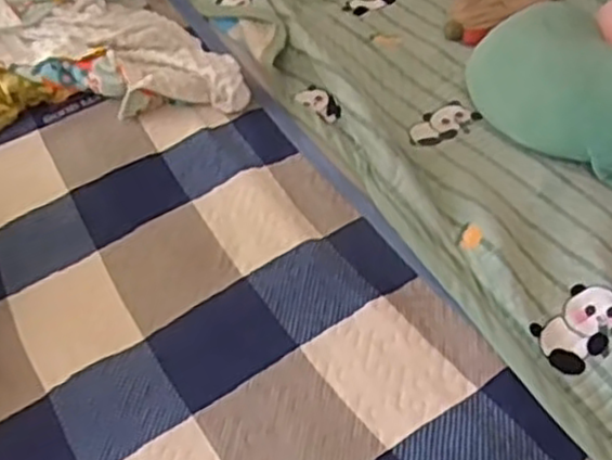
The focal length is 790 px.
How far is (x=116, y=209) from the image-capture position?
1.239 m

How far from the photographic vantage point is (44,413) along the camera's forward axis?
990mm

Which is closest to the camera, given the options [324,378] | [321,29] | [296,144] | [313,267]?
[324,378]

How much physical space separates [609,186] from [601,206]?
0.053 meters

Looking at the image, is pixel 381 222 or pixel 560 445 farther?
pixel 381 222

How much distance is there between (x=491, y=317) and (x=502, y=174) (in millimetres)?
284

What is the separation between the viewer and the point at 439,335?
38.78 inches

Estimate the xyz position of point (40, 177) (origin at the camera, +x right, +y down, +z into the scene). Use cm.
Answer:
(-42.1, -8.3, 131.9)

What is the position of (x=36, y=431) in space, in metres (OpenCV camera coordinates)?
(-0.319, 0.240, 0.973)

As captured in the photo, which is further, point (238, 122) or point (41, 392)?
point (238, 122)

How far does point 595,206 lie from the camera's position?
1084mm

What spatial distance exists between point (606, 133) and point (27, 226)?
871mm

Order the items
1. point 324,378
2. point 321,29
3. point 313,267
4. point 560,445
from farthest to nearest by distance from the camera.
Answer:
point 321,29
point 313,267
point 324,378
point 560,445

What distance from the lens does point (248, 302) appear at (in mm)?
1054

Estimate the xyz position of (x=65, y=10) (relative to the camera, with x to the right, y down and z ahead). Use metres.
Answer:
(-0.438, -0.402, 1.522)

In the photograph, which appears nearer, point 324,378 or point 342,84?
point 324,378

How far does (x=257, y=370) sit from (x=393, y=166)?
0.373 metres

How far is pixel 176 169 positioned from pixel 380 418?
1.865 feet

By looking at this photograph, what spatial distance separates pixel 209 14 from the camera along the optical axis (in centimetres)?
161.4

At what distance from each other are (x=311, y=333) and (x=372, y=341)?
0.082m

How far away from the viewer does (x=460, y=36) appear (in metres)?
1.453

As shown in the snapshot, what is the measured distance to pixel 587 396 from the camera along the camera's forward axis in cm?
87.6

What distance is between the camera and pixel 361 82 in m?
1.366
